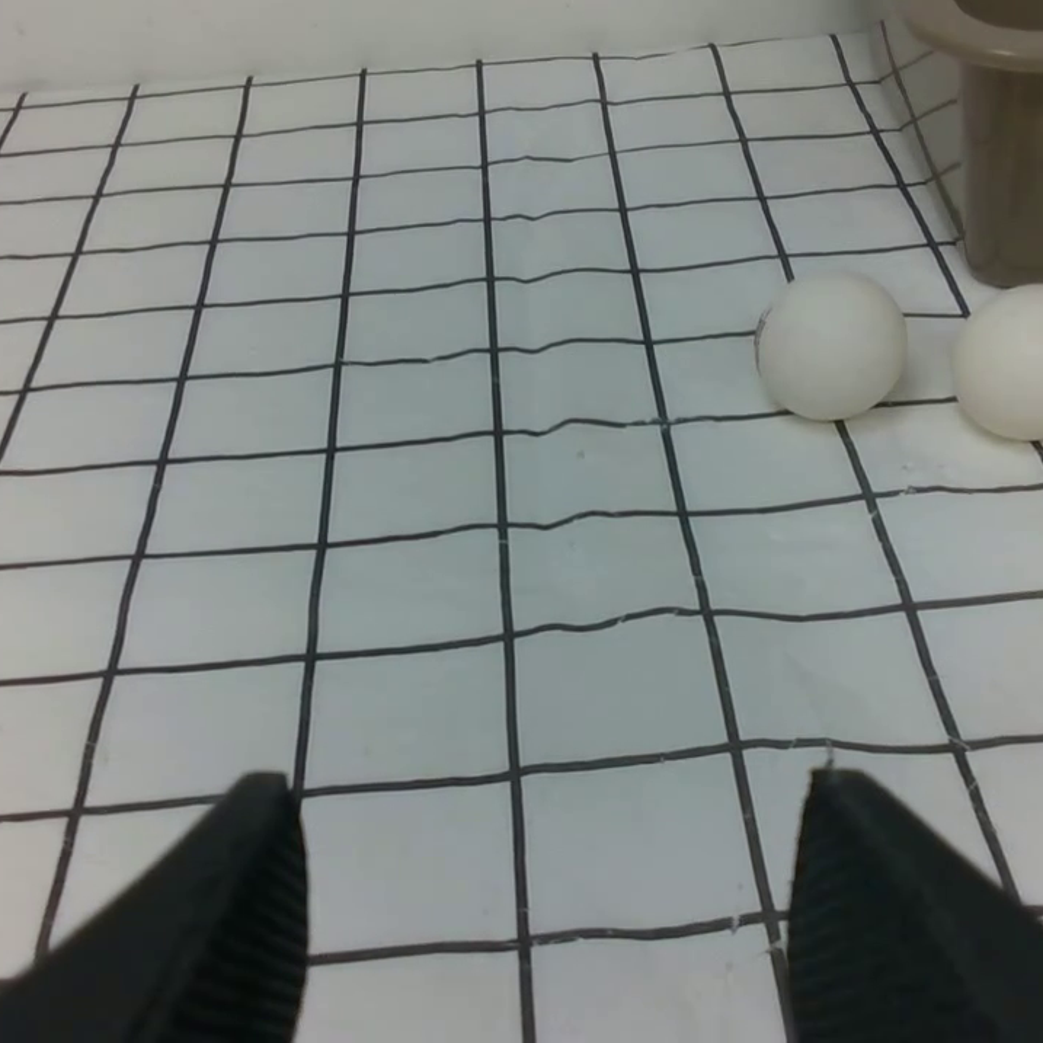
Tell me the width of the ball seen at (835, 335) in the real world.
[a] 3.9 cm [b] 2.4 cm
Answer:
a
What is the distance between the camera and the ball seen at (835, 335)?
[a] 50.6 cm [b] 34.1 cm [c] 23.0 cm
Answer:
b
